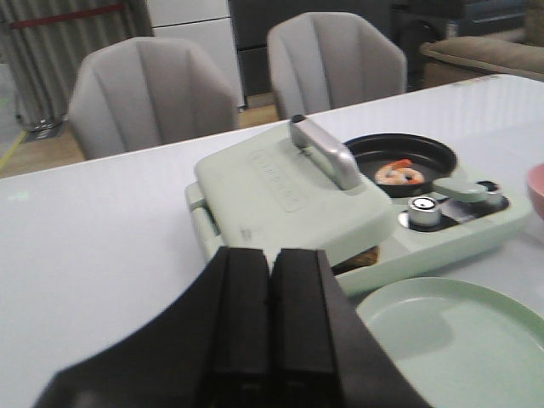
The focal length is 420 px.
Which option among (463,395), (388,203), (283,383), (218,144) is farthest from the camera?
(218,144)

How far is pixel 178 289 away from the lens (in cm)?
49.5

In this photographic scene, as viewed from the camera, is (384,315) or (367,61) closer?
(384,315)

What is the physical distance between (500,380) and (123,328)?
360mm

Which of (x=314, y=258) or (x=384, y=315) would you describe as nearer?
(x=314, y=258)

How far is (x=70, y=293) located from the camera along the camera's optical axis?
20.03 inches

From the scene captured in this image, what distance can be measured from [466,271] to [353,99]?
1.08m

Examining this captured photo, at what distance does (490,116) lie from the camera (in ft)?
2.84

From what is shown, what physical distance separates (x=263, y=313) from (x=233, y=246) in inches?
12.62

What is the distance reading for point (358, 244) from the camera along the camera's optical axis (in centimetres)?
39.0

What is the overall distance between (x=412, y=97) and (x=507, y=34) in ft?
3.98

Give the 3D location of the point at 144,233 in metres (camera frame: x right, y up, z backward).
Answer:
(-0.185, -0.067, -0.609)

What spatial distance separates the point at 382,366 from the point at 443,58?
196.7 centimetres

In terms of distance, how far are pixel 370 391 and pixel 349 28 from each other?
150.8 cm

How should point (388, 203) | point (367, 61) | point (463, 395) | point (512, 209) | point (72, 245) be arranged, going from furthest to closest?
point (367, 61)
point (72, 245)
point (512, 209)
point (388, 203)
point (463, 395)

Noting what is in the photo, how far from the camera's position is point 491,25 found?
198.2 cm

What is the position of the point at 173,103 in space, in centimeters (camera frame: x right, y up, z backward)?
(-30.8, 26.1, -131.3)

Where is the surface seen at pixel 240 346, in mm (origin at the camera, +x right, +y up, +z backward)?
(-6, -29, -77)

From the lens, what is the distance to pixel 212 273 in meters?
0.10

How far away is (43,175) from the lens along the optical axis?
0.82 meters

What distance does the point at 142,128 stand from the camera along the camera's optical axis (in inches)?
51.66

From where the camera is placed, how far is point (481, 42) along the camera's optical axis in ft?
5.57
